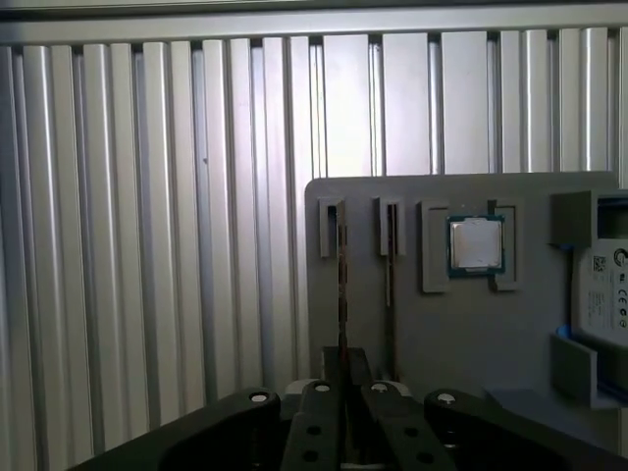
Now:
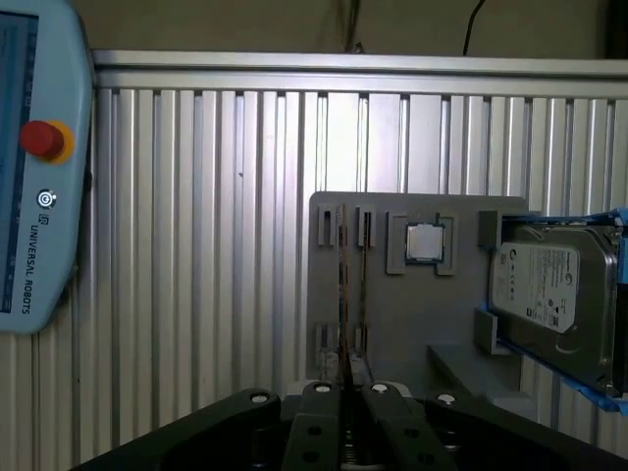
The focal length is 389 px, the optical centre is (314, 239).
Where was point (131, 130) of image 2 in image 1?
[44, 104]
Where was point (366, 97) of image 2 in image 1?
[378, 41]
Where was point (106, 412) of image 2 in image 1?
out of view
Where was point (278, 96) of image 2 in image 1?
[251, 46]
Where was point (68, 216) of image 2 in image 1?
out of view
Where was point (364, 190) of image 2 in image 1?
[383, 174]
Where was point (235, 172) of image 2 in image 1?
[196, 156]
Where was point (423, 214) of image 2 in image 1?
[469, 204]
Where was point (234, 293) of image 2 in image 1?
[203, 331]
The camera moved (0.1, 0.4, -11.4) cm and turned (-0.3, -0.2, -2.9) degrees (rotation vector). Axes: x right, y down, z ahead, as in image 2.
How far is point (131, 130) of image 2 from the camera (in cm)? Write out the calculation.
Same point in image 1: (44, 104)
Lens distortion: small
With the camera's turn undone = (44, 104) rotated by (0.3, 0.2, 2.9) degrees = (53, 89)
Parallax in x = 53 - 131 = -78 px
Pixels from centre = 53 - 314 = -261 px
Depth = (focal length * move right - pixels from centre * move ahead) / parallax = (389 * 0.1 - (-261) * (-11.4)) / (-78) = (38.9 - 2975.4) / (-78) = -2936.5 / (-78) = 37.6 cm
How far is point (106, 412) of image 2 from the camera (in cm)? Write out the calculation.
Same point in image 1: out of view, so can't triangulate
Depth ≈ 37.9 cm
